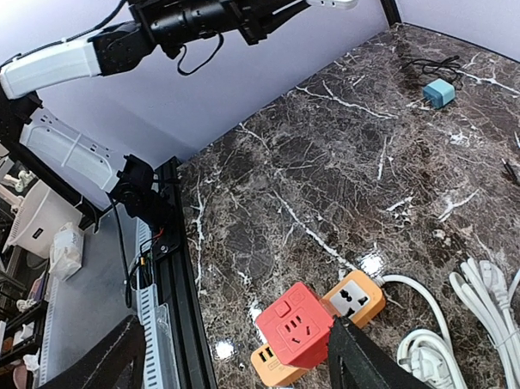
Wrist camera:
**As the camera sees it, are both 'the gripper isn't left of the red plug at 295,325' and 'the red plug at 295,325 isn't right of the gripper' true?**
No.

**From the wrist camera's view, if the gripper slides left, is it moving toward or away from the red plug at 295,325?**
Away from.

